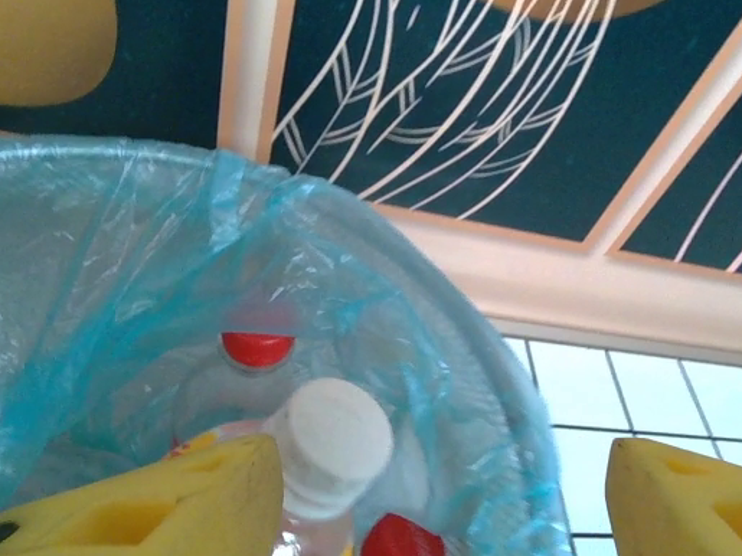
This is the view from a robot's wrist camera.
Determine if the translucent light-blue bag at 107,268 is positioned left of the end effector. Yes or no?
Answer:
Yes.
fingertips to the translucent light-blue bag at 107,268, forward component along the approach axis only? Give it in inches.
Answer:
That'd be 5.0 in.
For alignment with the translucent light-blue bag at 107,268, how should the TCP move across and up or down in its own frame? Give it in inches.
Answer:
The gripper should go 5.2 in to the left and 1.2 in down.
